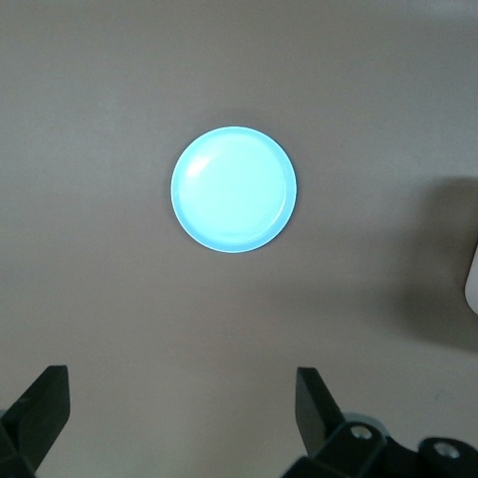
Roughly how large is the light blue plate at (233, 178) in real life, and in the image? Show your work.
Real size ≈ 18.6 cm
Opposite edges: (234, 126), (234, 252)
Size in the image = 252 - 126 = 126 px
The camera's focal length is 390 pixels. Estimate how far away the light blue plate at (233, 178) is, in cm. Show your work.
Distance = focal length * real size / size in the image = 390 * 18.6 / 126 = 57.6 cm
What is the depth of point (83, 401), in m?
0.662
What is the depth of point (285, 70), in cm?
55.8
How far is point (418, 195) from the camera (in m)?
0.568
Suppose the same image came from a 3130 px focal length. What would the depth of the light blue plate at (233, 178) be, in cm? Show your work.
Distance = focal length * real size / size in the image = 3130 * 18.6 / 126 = 462.0 cm
